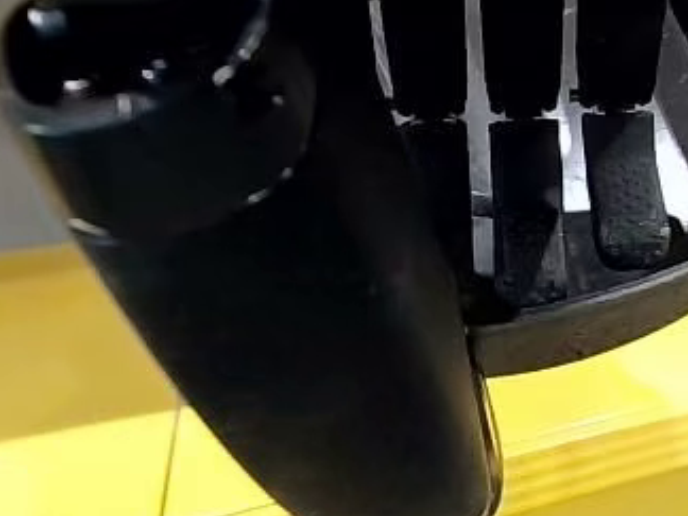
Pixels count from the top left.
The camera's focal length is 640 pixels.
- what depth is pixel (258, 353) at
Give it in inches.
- around 2.6 inches
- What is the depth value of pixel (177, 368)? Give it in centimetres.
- around 6.9 centimetres
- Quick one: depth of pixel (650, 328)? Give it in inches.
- around 4.0 inches
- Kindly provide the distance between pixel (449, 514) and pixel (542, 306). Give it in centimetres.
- around 3.0 centimetres
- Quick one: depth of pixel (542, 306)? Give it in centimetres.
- around 8.9 centimetres
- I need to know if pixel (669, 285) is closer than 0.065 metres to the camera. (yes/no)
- no
